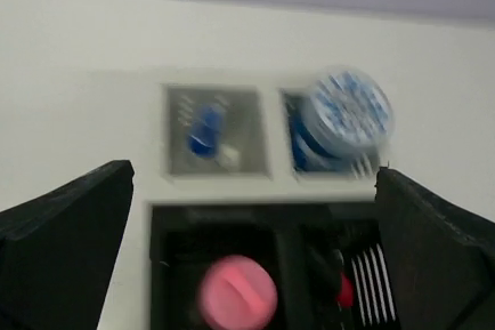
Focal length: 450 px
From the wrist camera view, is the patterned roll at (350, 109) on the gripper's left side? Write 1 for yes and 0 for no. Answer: 0
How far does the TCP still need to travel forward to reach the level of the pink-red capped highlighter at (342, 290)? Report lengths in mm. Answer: It's 45 millimeters.
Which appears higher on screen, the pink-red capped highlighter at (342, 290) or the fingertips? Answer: In the picture, the fingertips appear higher than the pink-red capped highlighter at (342, 290).
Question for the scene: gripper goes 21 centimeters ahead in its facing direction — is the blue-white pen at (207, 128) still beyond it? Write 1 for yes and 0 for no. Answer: 0
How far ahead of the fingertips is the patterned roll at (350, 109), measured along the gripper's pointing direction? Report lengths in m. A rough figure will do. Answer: Around 0.13 meters forward.
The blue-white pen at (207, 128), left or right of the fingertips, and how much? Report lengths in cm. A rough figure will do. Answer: 4 centimeters to the left or so.
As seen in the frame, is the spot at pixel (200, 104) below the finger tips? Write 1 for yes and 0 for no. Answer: 0.
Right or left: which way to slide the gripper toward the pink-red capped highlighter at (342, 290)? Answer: The answer is right.
